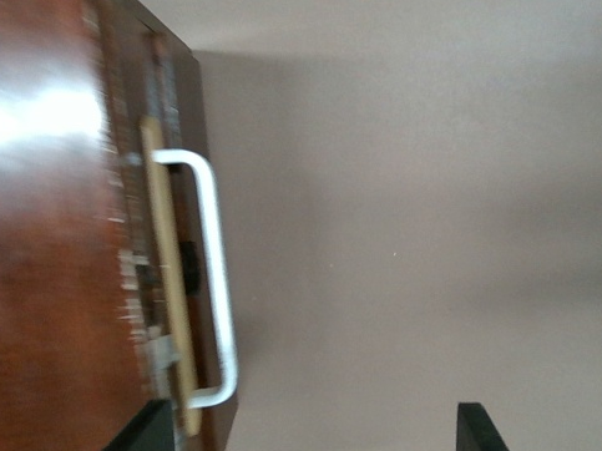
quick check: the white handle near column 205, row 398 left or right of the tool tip Left.
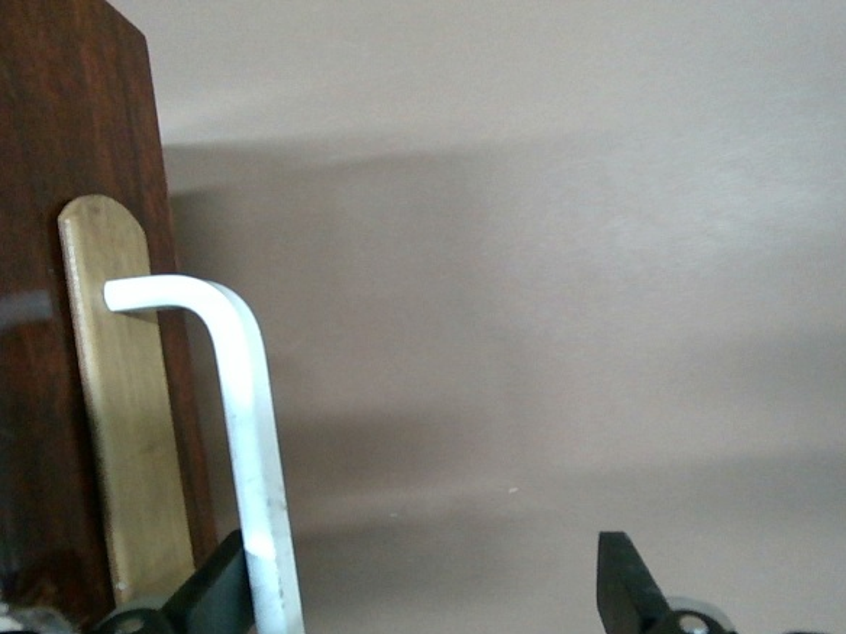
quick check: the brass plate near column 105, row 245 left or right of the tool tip Left.
